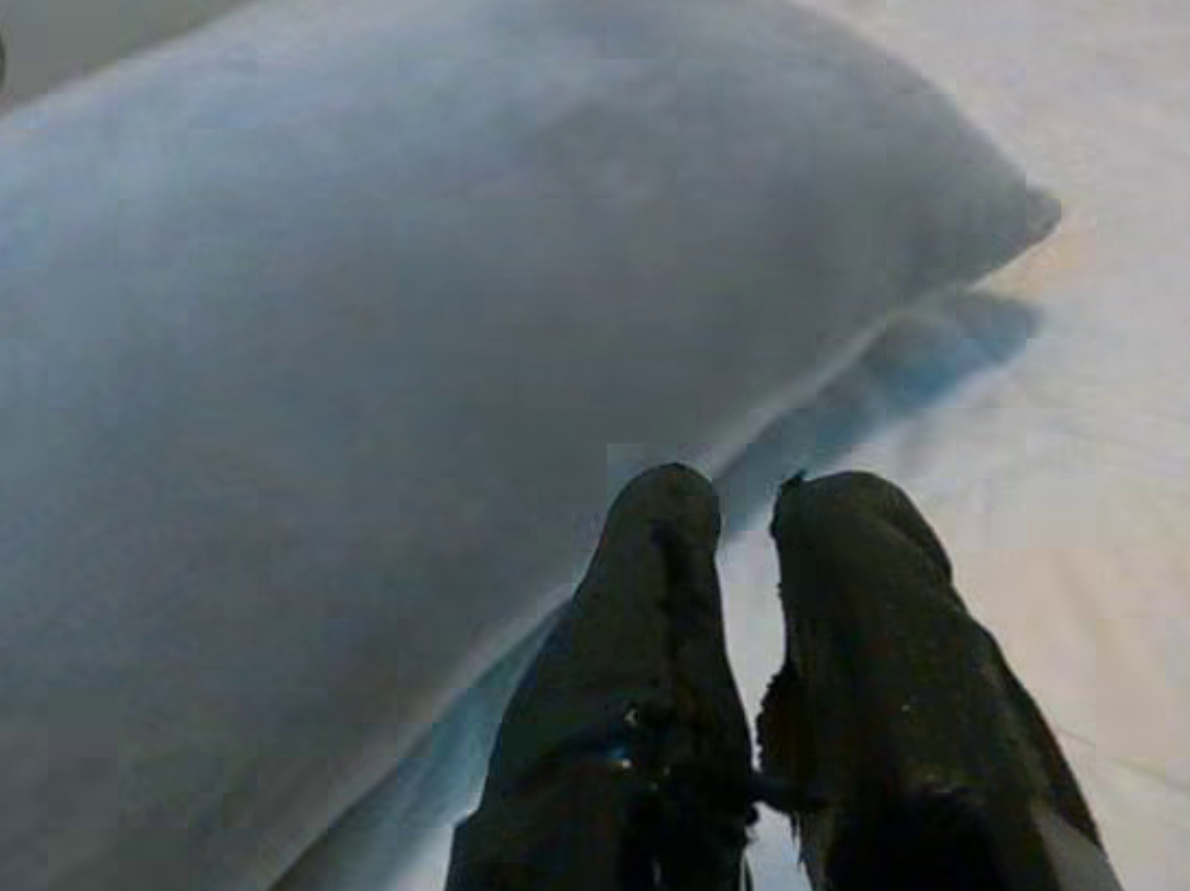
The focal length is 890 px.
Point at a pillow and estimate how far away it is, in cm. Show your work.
Position in the image: (490, 208)
Opposite edges: (88, 79), (543, 613)
Span in the image = sqrt((543 - 88)^2 + (613 - 79)^2) = 702 px
Real span: about 14.9 cm
Distance from the camera = focal length * real span / span in the image = 890 * 14.9 / 702 = 18.9 cm
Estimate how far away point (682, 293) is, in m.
0.21
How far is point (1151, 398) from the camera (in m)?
0.28
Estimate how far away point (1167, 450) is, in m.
0.26
